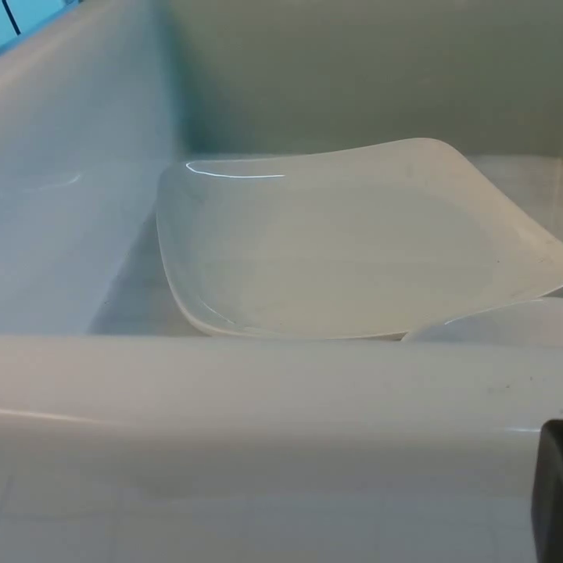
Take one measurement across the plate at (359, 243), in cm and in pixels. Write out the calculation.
True size ≈ 24.7 cm
Edges: (163, 263), (538, 224)
Apparent size = √((538 − 163)² + (263 − 224)²) = 377 px
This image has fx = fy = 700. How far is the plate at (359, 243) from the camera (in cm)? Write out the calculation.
Distance from the camera = focal length × true size ÷ apparent size = 700 × 24.7 ÷ 377 = 45.9 cm
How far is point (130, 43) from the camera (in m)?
0.445
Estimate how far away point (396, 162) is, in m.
0.560
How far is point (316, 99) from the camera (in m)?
0.564
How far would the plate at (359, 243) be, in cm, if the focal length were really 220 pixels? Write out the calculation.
Distance from the camera = focal length × true size ÷ apparent size = 220 × 24.7 ÷ 377 = 14.4 cm
